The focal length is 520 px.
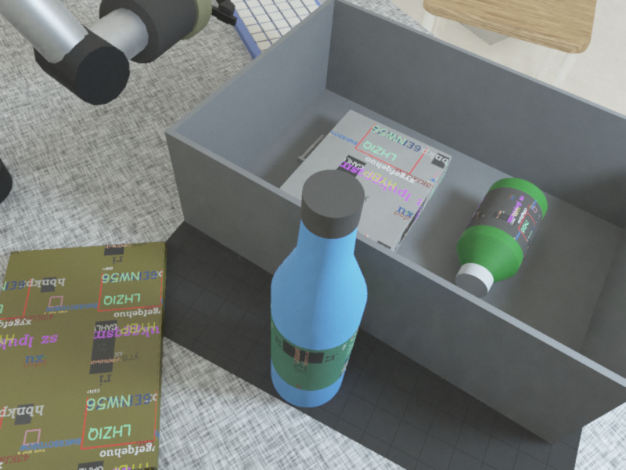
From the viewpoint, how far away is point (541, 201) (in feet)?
1.605

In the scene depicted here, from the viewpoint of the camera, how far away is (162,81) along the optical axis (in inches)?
25.13

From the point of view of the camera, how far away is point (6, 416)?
386 millimetres

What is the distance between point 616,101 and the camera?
1.913 meters

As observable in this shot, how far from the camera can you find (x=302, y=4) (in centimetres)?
72.6

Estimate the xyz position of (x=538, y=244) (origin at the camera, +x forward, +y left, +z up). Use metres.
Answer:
(0.524, -0.228, -0.010)

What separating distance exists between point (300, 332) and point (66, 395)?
0.213 meters

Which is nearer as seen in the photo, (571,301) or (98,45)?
(98,45)

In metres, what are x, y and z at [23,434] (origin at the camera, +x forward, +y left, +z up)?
(0.380, 0.212, -0.146)

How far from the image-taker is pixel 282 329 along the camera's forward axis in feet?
1.052

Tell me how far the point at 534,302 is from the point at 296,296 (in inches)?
11.37

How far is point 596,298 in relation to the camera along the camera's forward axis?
491 mm

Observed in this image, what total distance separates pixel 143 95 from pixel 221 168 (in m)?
0.274

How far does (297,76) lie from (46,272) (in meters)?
0.317

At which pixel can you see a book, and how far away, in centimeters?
[82,357], 41.6 centimeters

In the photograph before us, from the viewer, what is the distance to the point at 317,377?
36.2 cm

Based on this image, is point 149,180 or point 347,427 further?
point 149,180

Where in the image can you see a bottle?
(318, 293)

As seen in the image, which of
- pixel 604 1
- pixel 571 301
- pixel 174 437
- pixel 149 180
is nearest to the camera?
pixel 174 437
